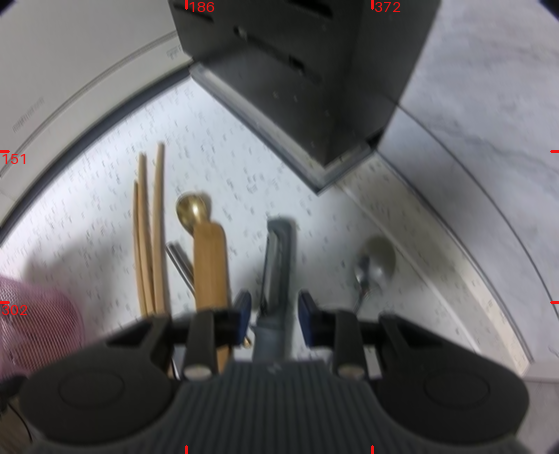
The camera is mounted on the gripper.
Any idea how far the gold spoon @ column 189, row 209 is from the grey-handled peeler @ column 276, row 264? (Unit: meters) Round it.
0.08 m.
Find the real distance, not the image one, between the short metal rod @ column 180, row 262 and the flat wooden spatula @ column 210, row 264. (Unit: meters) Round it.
0.03 m.
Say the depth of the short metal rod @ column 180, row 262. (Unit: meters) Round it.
0.19 m.
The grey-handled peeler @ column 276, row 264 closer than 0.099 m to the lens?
Nope.
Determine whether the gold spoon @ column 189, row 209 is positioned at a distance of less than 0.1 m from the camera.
Nope.
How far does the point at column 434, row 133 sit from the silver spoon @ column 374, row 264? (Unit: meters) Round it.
0.11 m.
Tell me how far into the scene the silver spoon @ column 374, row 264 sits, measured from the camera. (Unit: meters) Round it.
0.19 m.
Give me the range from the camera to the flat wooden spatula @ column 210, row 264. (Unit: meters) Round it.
0.17 m.
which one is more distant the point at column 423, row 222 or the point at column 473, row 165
The point at column 423, row 222.
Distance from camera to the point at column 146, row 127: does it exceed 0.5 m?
Nope.
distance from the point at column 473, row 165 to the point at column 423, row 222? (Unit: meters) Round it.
0.06 m.
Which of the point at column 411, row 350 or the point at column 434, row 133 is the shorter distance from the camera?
The point at column 411, row 350.
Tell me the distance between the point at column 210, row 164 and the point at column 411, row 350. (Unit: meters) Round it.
0.21 m.
